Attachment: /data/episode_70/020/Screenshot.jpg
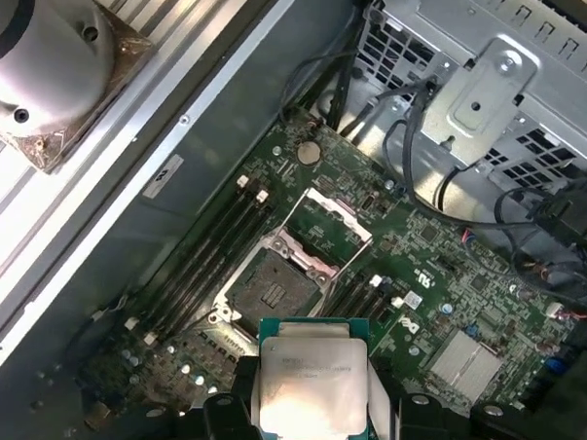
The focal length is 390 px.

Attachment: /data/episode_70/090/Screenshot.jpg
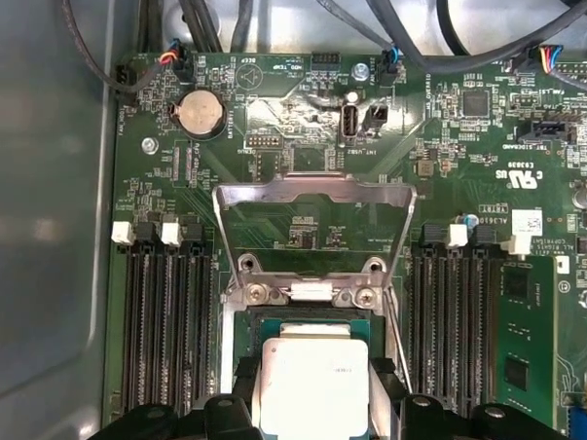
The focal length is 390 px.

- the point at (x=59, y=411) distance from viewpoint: 143 mm.
